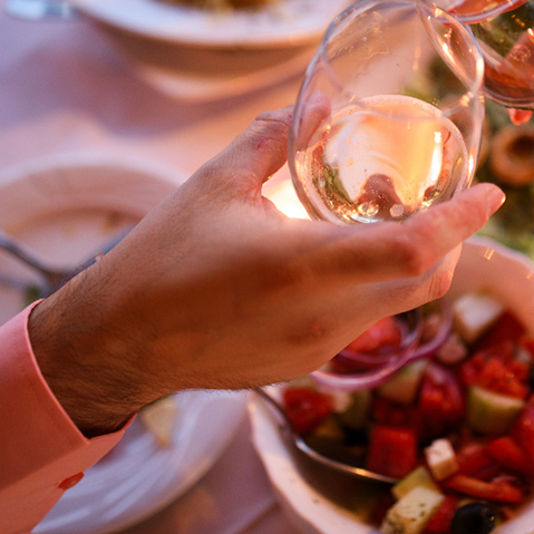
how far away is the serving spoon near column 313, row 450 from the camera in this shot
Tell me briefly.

22.1 inches, roughly.

